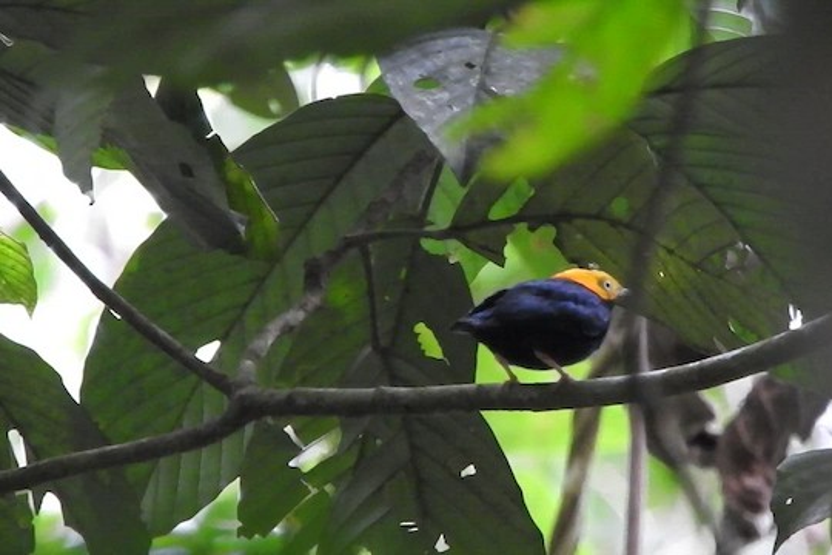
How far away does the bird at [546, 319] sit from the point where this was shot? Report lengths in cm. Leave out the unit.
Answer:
100.9
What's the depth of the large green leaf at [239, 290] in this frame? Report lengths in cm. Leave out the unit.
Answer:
102.4
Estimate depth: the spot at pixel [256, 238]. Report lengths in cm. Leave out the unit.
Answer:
92.0
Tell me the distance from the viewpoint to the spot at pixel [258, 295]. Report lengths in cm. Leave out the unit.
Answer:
102.7
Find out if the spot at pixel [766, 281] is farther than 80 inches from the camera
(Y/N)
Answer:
N.
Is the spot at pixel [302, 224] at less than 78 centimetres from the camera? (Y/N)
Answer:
N.
